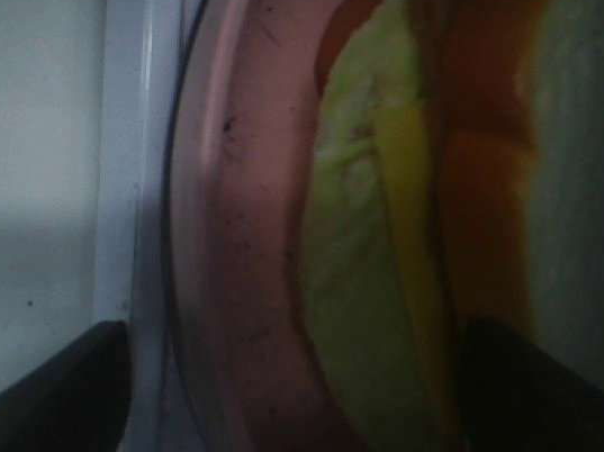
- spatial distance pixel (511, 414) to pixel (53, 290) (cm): 12.6
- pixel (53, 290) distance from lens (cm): 16.2
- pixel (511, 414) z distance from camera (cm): 9.9
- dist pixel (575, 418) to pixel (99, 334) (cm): 8.1
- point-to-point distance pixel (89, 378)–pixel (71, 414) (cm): 0.8
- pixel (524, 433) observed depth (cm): 9.5
